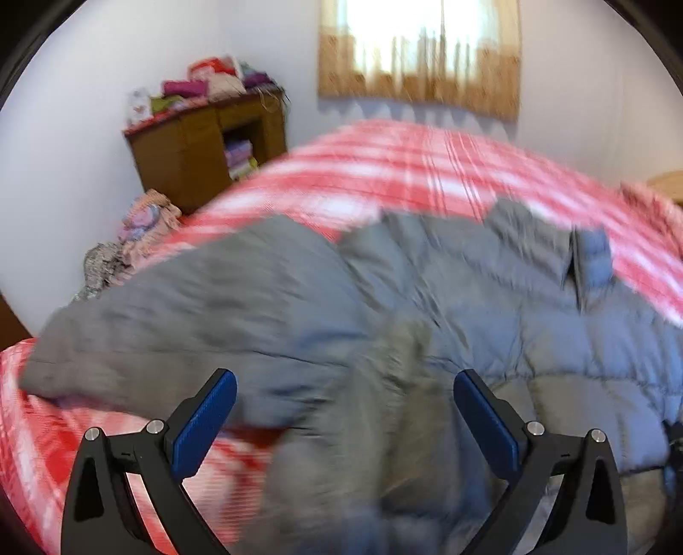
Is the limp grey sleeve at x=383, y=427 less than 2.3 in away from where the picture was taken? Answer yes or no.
No

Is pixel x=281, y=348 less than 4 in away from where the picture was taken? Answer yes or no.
No

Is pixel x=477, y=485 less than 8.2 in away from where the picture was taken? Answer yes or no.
Yes

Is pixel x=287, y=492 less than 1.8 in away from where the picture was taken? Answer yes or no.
No

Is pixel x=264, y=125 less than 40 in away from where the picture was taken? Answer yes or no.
No

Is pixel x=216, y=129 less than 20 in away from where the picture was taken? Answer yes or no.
No

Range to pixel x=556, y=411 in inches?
4.5

